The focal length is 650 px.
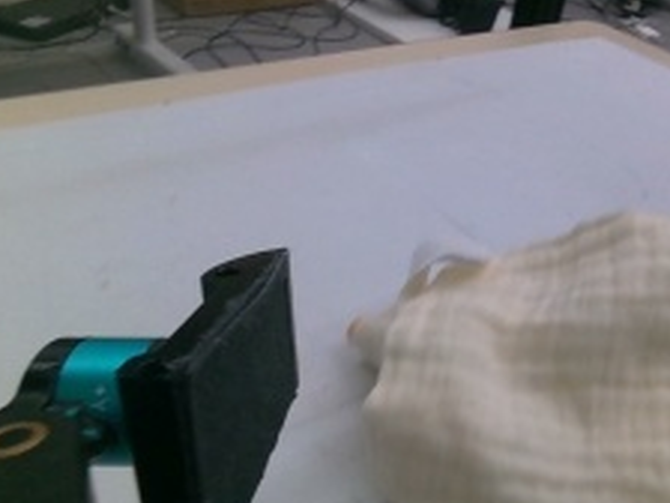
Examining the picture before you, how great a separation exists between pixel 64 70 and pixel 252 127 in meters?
1.73

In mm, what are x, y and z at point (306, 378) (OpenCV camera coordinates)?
(-9, 44, 229)

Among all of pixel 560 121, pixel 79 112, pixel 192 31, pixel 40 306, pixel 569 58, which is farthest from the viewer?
pixel 192 31

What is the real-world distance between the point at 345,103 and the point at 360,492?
266 millimetres

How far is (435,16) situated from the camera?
7.983 ft

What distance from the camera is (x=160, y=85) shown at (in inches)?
16.29

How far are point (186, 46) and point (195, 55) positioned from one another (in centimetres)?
7.2

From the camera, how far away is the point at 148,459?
7.3 cm

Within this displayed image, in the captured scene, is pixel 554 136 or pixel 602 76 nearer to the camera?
pixel 554 136

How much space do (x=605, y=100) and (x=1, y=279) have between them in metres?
0.38

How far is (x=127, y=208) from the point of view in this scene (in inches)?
11.90

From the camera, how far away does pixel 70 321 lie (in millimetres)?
245

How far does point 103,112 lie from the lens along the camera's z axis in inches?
14.60

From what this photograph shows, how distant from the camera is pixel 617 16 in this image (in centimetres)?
291.5

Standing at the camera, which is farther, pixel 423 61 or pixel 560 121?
pixel 423 61

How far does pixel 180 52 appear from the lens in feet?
6.79

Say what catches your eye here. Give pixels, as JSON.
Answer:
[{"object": "cloth", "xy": [593, 396]}]

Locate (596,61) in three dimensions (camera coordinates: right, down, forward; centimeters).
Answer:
(21.5, -15.7, 50.9)
